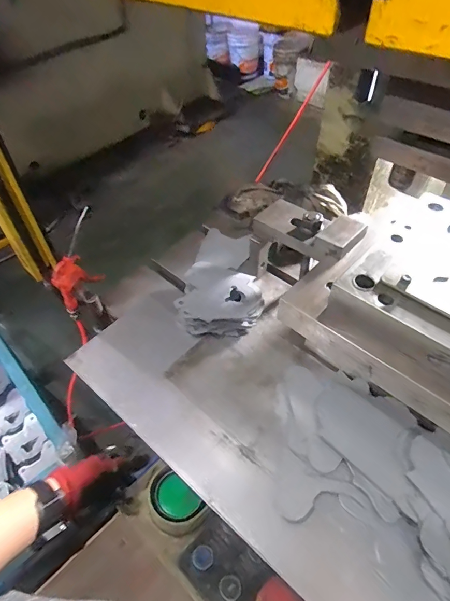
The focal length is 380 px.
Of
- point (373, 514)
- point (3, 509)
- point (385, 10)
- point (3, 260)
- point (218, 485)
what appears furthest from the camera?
point (3, 260)

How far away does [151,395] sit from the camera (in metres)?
0.633

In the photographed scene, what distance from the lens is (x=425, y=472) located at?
0.498 m

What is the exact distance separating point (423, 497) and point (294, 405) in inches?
7.56

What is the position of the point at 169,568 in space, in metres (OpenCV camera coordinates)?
(-0.076, 0.368, 0.528)

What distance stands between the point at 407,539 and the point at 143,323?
0.509 m

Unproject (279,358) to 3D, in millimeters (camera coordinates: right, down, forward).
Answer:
(94, 100, 669)

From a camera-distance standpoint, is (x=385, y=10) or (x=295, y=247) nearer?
(x=385, y=10)

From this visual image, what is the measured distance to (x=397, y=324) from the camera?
0.465 metres

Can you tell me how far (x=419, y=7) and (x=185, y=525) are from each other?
629mm

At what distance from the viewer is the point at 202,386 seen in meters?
0.642

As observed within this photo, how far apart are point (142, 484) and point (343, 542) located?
0.997 ft

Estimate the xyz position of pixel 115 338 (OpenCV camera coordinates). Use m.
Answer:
(-0.198, 0.069, 0.690)

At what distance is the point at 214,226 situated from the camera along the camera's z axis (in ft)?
3.051

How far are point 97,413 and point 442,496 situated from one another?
0.973 m

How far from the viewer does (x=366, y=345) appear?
1.661 feet

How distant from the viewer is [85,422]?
1.180 meters

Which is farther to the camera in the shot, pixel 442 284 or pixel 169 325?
pixel 169 325

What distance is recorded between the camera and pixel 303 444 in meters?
0.543

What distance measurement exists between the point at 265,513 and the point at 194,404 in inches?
7.49

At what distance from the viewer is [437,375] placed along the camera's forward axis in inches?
18.01

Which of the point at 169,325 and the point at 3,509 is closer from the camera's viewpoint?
the point at 3,509

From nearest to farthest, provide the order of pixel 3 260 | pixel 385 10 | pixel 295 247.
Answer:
pixel 385 10 → pixel 295 247 → pixel 3 260
